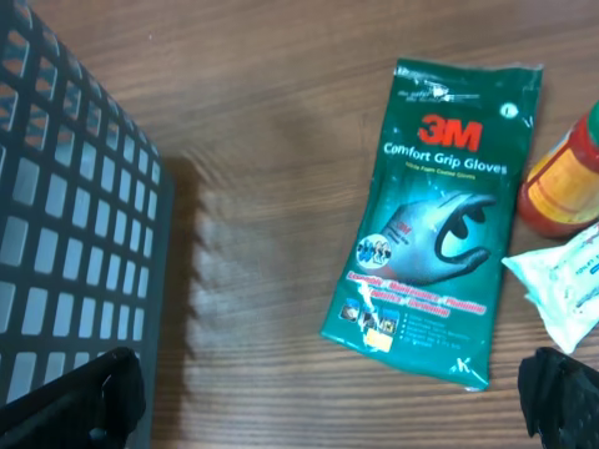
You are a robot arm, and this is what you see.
Query: If something struck the bottle at pixel (577, 181) on its right as seen in the photo, would the bottle at pixel (577, 181) move toward the edge or the middle of the frame?
[A] the middle
[B] the edge
Result: [A] the middle
Query: To measure how far the white packet at pixel (588, 276) is from the gripper, holding the tape's zero end at the white packet at pixel (588, 276), which way would the tape run as seen from the camera, right or left?
[A] left
[B] right
Result: [A] left
Query: Which edge of the image, left or right, is the bottle at pixel (577, 181) closer to than the gripper is?
[A] right
[B] left
Result: [A] right
